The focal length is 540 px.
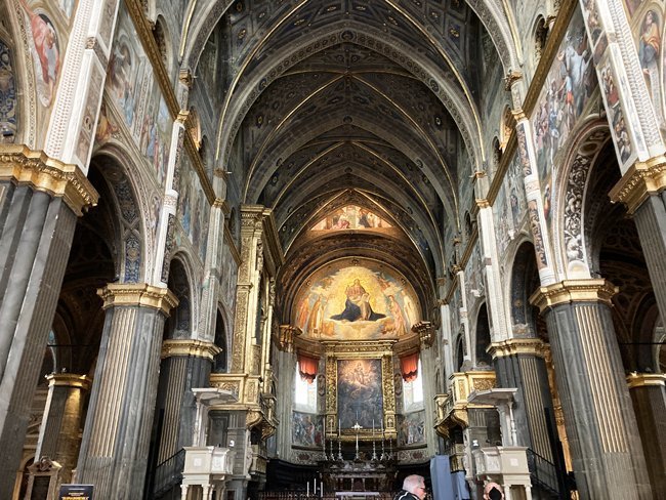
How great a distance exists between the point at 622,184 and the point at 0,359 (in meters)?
8.94

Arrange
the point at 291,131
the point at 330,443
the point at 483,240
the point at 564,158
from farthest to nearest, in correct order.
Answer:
the point at 330,443 > the point at 291,131 > the point at 483,240 > the point at 564,158

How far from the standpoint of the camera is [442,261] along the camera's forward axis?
28.5 metres

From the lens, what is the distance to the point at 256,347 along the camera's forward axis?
2219 cm

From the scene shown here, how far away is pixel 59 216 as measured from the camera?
26.2ft

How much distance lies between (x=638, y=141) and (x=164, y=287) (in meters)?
9.63

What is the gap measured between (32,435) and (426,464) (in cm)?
2062

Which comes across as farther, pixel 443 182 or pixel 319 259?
pixel 319 259

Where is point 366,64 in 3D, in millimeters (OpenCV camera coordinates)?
(1446, -8073, 23578)

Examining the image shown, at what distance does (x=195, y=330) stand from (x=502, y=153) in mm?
10637

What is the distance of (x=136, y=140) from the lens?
11.6m

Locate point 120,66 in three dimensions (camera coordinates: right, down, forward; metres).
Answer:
(-4.24, -3.67, 10.84)

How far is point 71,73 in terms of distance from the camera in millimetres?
8594

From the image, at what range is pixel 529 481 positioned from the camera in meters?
12.2

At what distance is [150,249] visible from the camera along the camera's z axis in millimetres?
12398

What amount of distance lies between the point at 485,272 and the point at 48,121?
13089 mm

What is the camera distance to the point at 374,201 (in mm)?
33250

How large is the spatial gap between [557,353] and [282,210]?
20.2m

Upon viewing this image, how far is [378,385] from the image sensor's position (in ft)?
121

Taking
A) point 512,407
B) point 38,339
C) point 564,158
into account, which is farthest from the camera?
point 512,407

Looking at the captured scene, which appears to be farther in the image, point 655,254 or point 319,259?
point 319,259

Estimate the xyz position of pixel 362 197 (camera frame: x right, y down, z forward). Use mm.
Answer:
(1794, -3243, 33375)

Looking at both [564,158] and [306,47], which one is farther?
[306,47]
